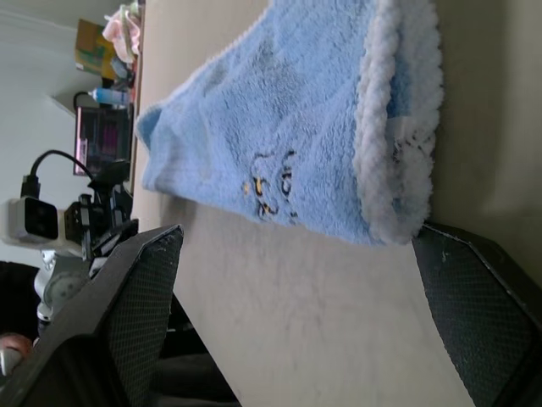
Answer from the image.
How far is the spot at (436, 34) from me, looking through this camera?
a. 8.4 cm b. 14.9 cm
Answer:
a.
How far is the spot at (335, 14) from me, looking through this camera?
a. 20.6 cm b. 10.2 cm
Answer:
b.
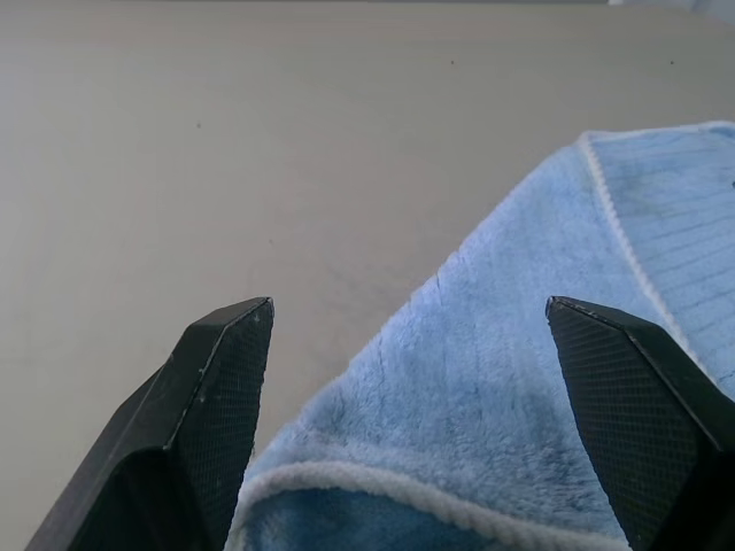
How far is the spot at (325, 449) from me, looking through this camera?
a. 4.9 cm b. 7.1 cm c. 10.4 cm d. 3.4 cm
Answer:
c.
How far is the spot at (624, 471) from me, looking through this camera?
a. 1.5 cm b. 16.0 cm c. 7.3 cm d. 3.4 cm
Answer:
c.
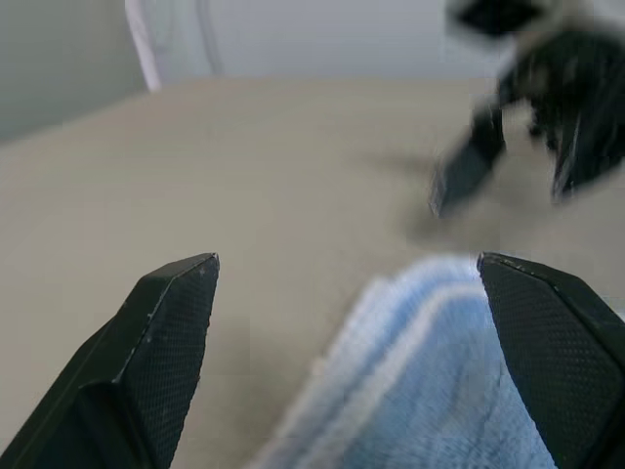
How far is the spot at (569, 282) from me, looking through this camera?
a. 13.7 cm b. 7.4 cm
Answer:
b.
How far is the spot at (524, 364) from me, looking through this camera?
a. 70.8 cm b. 16.8 cm c. 34.5 cm d. 8.2 cm
Answer:
d.
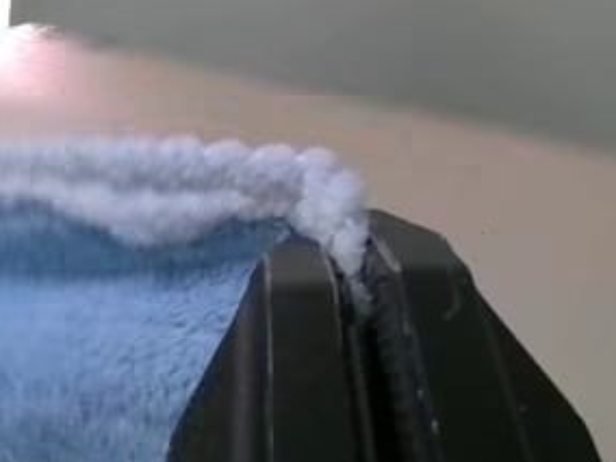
How far is the spot at (85, 185) from me, looking through this camera?
a. 11.9 cm b. 5.9 cm
Answer:
a.
How far is the spot at (363, 361) from me, looking through this camera?
a. 7.8 cm b. 18.0 cm c. 11.9 cm
Answer:
a.
